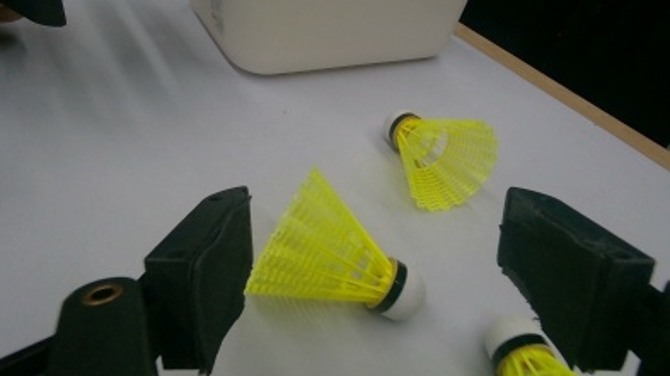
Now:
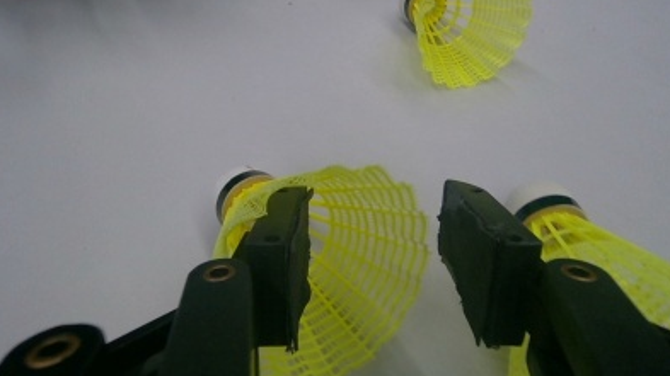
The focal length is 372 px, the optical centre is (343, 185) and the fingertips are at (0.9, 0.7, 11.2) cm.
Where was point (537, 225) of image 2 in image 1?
[518, 361]
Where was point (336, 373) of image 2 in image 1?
out of view
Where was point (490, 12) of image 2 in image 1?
[461, 148]
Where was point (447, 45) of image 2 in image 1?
[425, 168]
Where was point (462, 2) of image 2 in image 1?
[438, 135]
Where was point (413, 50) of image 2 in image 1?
[395, 169]
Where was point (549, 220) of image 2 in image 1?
[527, 356]
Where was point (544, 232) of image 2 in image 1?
[525, 369]
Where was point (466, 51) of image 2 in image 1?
[441, 176]
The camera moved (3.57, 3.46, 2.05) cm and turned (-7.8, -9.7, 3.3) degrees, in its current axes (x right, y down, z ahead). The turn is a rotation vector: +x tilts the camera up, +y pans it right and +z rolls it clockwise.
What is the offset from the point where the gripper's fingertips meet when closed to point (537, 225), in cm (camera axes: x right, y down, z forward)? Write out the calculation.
In image 1: (518, 361)
Lens distortion: small
With the camera's turn undone = (518, 361) rotated by (7.8, 9.7, -3.3) degrees = (599, 304)
Disparity in y = 304 - 225 = 79 px
Pixels from centre = 304 - 185 = 119 px
Depth = (focal length * move down - pixels from centre * move ahead) / disparity = (372 * 3.46 - 119 * 2.05) / 79 = (1287.12 - 243.95) / 79 = 1043.17 / 79 = 13.2 cm
Right of the camera = (x - centre x) * depth / focal length = (537 - 343) * 13.2 / 372 = 6.9 cm
Down from the camera = (y - centre y) * depth / focal length = (225 - 185) * 13.2 / 372 = 1.4 cm
Offset = (right, down, depth) - fingertips = (6.9, 1.4, 13.2) - (0.9, 0.7, 11.2) = (6.0, 0.7, 2.0) cm
If I closed now, would that point be between the fingertips? no
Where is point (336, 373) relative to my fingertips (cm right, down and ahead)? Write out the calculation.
In image 1: out of view, so can't triangulate
Estimated depth ~ 12.1 cm
Right of the camera = (x - centre x) * depth / focal length = (336 - 343) * 12.1 / 372 = -0.2 cm
Down from the camera = (y - centre y) * depth / focal length = (373 - 185) * 12.1 / 372 = 6.1 cm
Offset = (right, down, depth) - fingertips = (-0.2, 6.1, 12.1) - (0.9, 0.7, 11.2) = (-1.1, 5.4, 0.9) cm
If I closed now, would that point be between the fingertips? no
